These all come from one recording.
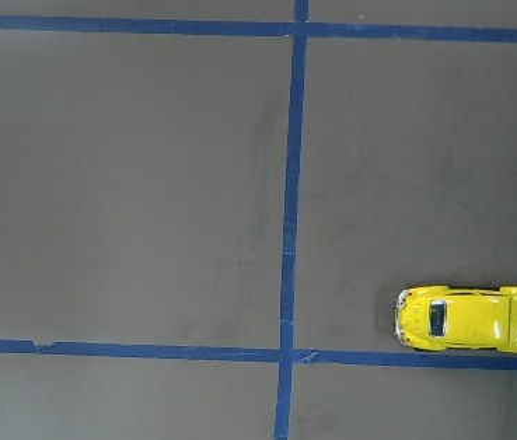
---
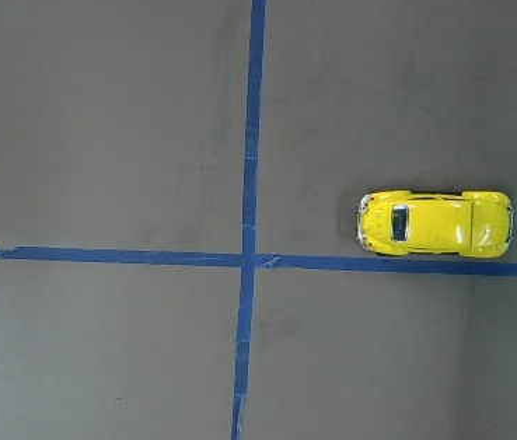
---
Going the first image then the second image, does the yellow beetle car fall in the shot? no
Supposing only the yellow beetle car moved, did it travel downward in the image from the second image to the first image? yes
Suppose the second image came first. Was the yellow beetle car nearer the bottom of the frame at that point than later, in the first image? no
